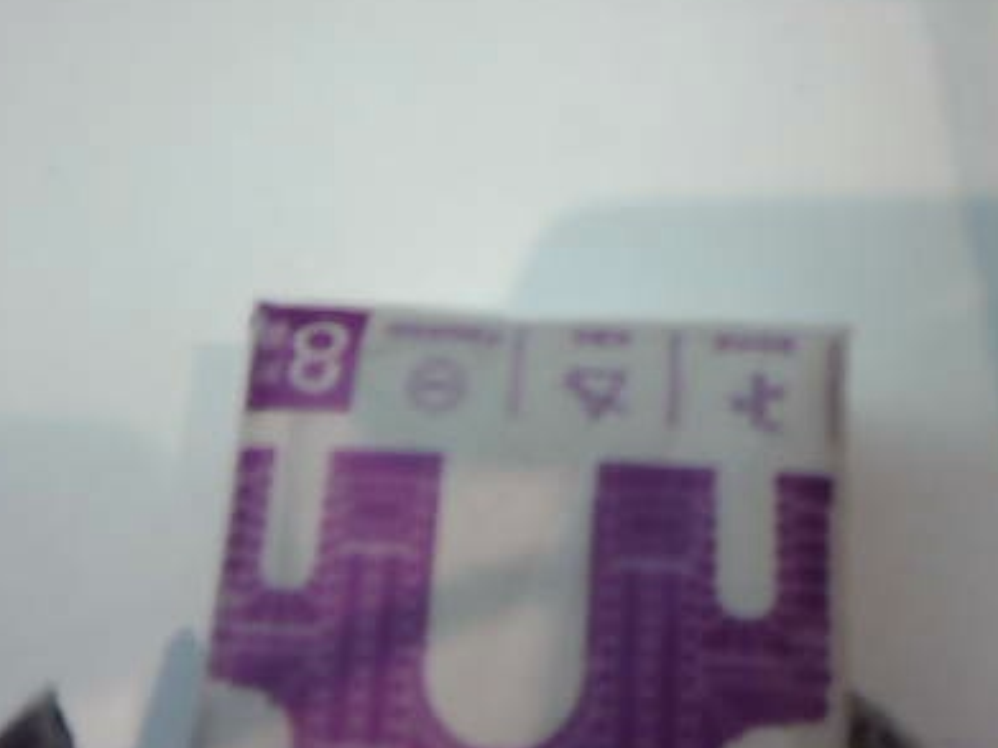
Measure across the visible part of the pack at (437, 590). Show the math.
True span ≈ 5.0 cm
Edge pixels: (218, 590), (838, 590)
Apparent span = 838 − 218 = 620 px
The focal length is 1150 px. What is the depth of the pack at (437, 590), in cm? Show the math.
Depth = focal length × true span / apparent span = 1150 × 5.0 / 620 = 9.3 cm
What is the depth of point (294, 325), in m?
0.10
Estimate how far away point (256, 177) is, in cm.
13.7
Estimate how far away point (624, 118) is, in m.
0.14
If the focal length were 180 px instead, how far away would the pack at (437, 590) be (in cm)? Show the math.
Depth = focal length × true span / apparent span = 180 × 5.0 / 620 = 1.5 cm
